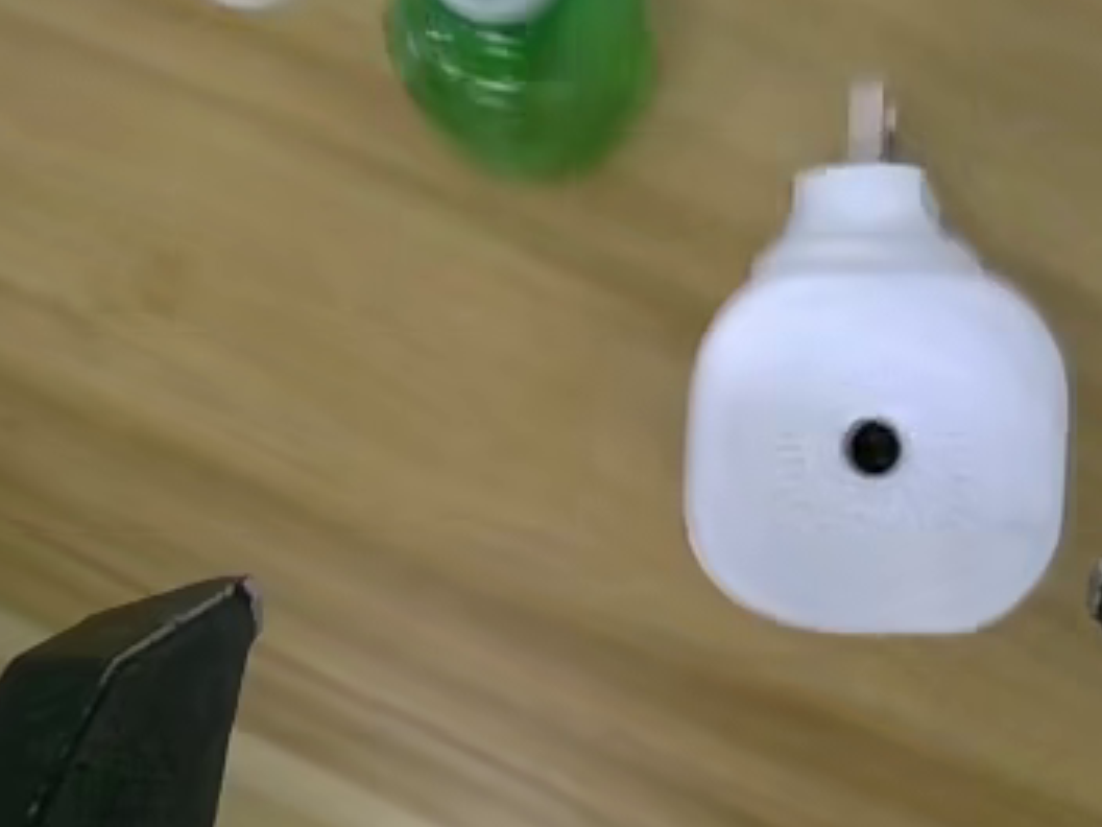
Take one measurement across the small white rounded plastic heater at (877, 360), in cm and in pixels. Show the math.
True size ≈ 4.9 cm
Edges: (699, 360), (1059, 360)
Size in the image = 1059 − 699 = 360 px
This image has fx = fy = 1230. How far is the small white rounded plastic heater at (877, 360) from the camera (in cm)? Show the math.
Depth = focal length × true size ÷ size in the image = 1230 × 4.9 ÷ 360 = 16.7 cm
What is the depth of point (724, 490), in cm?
16.9
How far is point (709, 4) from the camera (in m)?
0.215
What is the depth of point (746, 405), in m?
0.168
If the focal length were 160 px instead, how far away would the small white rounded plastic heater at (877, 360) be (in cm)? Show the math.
Depth = focal length × true size ÷ size in the image = 160 × 4.9 ÷ 360 = 2.2 cm
